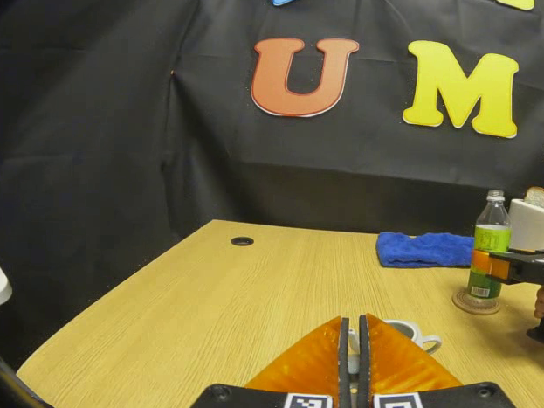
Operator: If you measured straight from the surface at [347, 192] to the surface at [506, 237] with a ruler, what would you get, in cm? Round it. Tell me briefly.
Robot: Around 46 centimetres, point to point.
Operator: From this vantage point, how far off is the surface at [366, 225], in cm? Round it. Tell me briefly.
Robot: Estimated at 73 centimetres.
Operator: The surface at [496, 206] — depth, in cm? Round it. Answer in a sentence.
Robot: Its depth is about 31 centimetres.
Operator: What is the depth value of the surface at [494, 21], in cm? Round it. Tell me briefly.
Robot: Looks like 50 centimetres.
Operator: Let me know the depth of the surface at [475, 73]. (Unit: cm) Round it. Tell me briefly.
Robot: Somewhere near 56 centimetres.
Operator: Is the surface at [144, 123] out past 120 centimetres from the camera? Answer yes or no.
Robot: no
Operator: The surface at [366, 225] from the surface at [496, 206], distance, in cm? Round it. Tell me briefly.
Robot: ~43 centimetres
